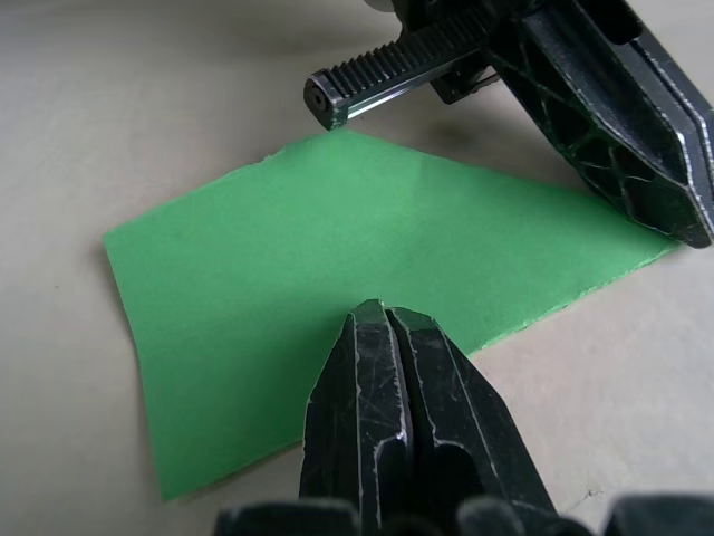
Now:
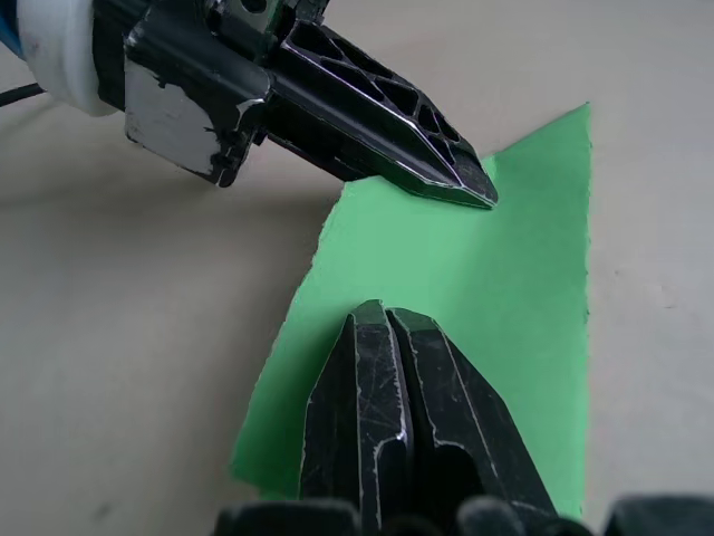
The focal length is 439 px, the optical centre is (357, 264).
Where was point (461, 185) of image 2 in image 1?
moved
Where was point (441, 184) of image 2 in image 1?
moved
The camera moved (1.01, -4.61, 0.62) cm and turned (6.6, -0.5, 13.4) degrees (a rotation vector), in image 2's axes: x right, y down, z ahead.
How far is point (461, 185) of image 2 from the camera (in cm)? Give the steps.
Match in image 1: it moved, so can't triangulate
Estimated depth ≈ 12.7 cm
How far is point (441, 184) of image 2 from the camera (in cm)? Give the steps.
Match in image 1: it moved, so can't triangulate
Estimated depth ≈ 12.4 cm
